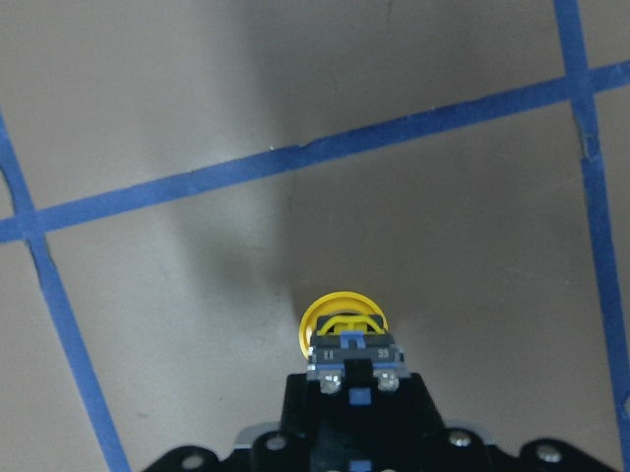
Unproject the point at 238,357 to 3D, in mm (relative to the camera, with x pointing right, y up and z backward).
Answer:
(-36, -54, -206)

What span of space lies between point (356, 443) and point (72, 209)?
14.8 cm

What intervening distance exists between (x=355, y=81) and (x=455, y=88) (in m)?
0.042

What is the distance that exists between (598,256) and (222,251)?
0.548 ft

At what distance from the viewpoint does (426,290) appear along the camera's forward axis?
204 millimetres

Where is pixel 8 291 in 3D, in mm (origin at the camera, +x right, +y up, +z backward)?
(-134, -23, -196)

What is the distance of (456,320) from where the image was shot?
0.207 metres

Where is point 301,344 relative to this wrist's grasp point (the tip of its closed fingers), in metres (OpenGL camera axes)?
(-0.020, 0.010, -0.041)

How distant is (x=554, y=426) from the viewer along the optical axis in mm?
218

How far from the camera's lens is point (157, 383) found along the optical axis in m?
0.206

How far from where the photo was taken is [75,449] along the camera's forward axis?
0.210 metres

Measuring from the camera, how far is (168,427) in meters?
0.210

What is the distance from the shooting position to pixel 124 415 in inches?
8.20

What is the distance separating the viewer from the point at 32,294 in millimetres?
197

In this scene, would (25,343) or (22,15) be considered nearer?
(22,15)

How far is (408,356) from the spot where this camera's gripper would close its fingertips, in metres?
0.057

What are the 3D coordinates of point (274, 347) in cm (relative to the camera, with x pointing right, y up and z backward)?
(-2.0, -4.9, -20.5)

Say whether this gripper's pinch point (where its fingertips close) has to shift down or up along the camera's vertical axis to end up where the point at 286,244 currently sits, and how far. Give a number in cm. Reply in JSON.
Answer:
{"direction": "up", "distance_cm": 5.5}

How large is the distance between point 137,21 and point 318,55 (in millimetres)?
73

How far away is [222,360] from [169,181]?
8.2cm

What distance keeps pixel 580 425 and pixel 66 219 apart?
0.253 m

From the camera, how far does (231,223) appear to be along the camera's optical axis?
0.195 m

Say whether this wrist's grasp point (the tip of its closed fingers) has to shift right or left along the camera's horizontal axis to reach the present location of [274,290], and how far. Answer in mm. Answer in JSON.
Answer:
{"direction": "left", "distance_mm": 32}

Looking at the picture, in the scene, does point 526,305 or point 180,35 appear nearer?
point 180,35
